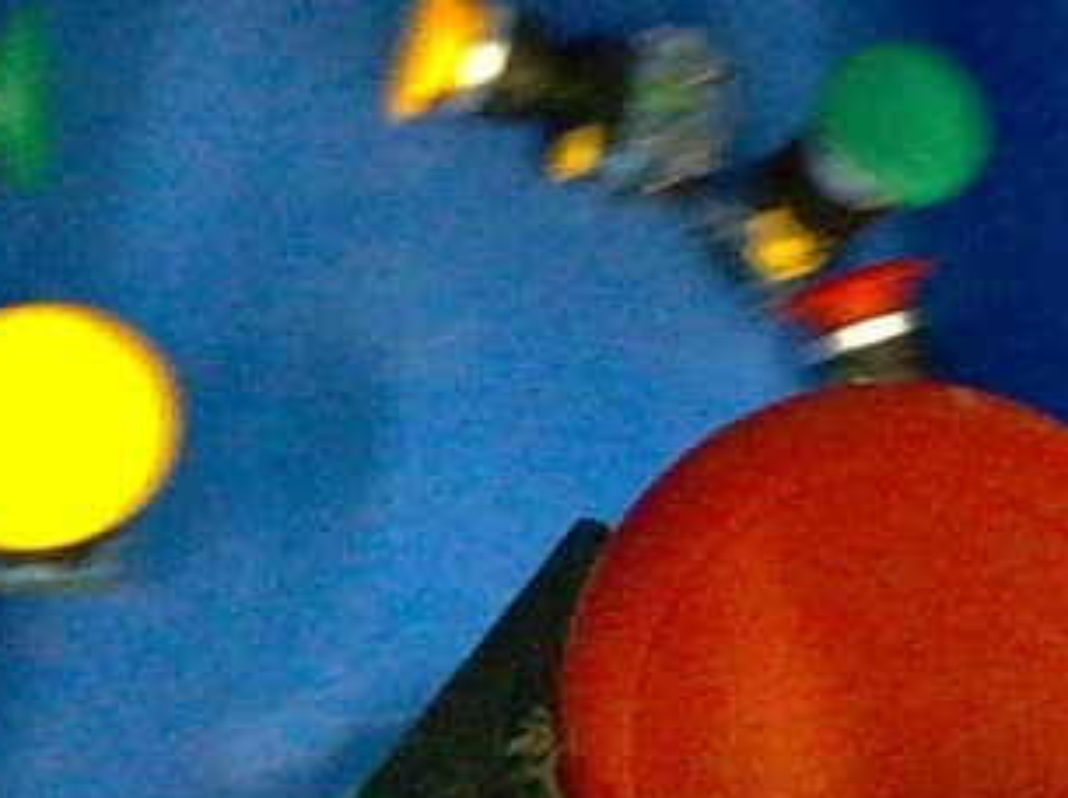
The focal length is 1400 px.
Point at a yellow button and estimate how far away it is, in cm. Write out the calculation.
Pixel: (40, 418)
Endpoints: (33, 306), (33, 554)
Apparent span = 554 - 306 = 248 px
Real span ~ 3.8 cm
Distance = focal length * real span / apparent span = 1400 * 3.8 / 248 = 21.5 cm
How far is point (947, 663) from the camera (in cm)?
7.5
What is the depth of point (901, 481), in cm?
7.7
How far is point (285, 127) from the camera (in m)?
0.314
